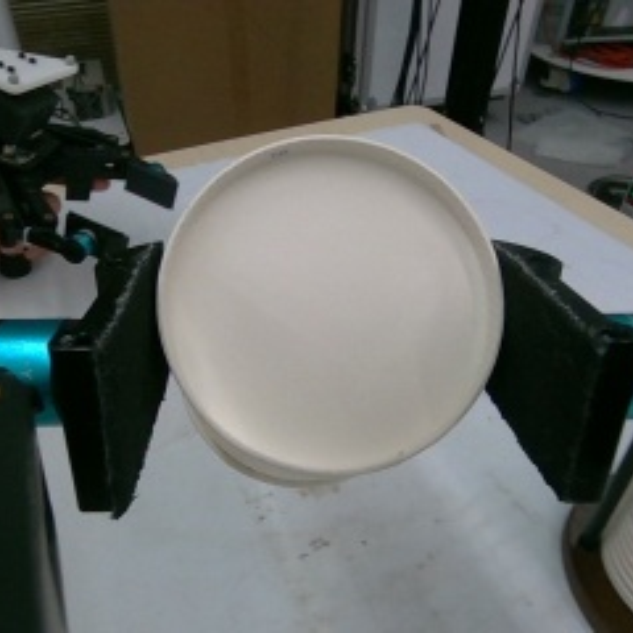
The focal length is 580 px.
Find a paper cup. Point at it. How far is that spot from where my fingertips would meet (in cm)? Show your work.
Where the fingertips would meet: at (321, 349), depth ≈ 11.2 cm
Paper cup: at (328, 294), depth ≈ 9.9 cm
Forward = object depth - fingertip depth = 9.9 - 11.2 = -1.3 cm
Right of the fingertips ≈ 0.0 cm
Down from the fingertips ≈ -1.0 cm
Straight-line distance = √(forward² + right² + down²) = √((-1.3)² + 0.0² + (-1.0)²) = 1.6 cm
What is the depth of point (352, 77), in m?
2.244
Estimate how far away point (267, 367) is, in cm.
9.6
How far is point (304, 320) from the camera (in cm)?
9.8
